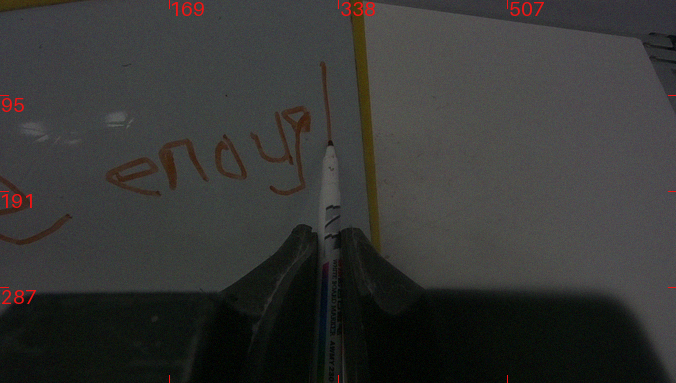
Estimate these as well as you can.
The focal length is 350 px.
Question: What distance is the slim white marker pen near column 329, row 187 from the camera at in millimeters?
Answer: about 152 mm

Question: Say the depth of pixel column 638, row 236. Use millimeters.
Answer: about 299 mm

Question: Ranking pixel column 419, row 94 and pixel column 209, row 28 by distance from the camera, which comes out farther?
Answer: pixel column 419, row 94

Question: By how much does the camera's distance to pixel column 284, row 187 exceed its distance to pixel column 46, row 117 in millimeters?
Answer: about 44 mm

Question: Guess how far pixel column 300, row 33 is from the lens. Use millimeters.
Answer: about 144 mm

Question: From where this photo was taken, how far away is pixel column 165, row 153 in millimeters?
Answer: about 154 mm

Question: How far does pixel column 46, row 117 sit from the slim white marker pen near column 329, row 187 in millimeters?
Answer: about 116 mm

